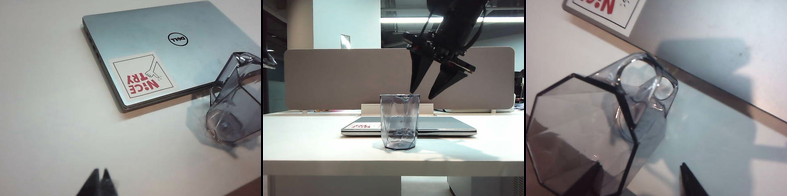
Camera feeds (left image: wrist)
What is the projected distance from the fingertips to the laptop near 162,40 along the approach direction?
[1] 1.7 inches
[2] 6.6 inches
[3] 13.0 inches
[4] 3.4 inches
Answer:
[3]
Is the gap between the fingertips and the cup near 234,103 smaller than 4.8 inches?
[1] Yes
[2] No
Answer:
[2]
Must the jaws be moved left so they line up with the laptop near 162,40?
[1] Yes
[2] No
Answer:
[2]
